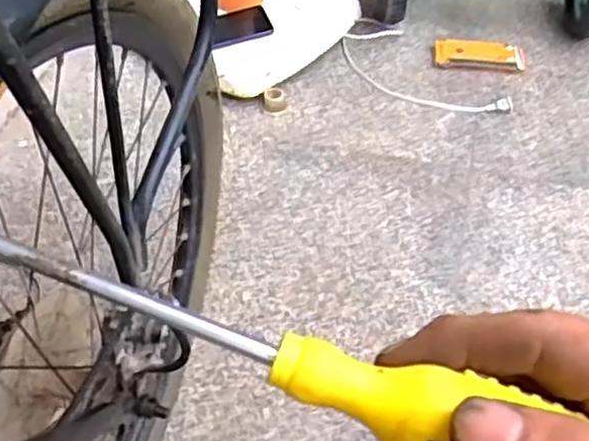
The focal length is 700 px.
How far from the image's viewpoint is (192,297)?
831mm

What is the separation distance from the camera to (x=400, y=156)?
3.704 feet

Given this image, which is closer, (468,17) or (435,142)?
(435,142)

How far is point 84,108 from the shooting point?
1.200 meters

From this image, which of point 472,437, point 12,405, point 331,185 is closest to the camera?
point 472,437

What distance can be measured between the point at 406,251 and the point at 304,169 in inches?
8.62

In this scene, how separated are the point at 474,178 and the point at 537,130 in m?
0.163

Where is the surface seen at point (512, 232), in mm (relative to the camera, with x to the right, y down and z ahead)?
(323, 18, 1028)

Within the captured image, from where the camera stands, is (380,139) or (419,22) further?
(419,22)

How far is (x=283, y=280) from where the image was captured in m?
0.976

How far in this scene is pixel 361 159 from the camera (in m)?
1.123

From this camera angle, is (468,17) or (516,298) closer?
(516,298)

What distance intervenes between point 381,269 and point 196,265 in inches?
11.58

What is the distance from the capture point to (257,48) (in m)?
1.146

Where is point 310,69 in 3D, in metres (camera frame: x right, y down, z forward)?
(0.029, -0.270, 1.249)

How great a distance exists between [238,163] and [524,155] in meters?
0.461

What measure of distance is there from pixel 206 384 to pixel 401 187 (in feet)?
1.420

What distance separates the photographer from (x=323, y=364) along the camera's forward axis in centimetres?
18.1

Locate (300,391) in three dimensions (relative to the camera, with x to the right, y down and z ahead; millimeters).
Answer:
(2, 44, 178)

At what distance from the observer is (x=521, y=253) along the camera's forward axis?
1.005 m

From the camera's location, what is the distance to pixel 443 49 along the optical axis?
1.261 metres

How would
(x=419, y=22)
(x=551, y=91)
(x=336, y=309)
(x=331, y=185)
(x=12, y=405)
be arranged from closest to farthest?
(x=12, y=405)
(x=336, y=309)
(x=331, y=185)
(x=551, y=91)
(x=419, y=22)

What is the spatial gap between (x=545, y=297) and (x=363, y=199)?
0.988 feet
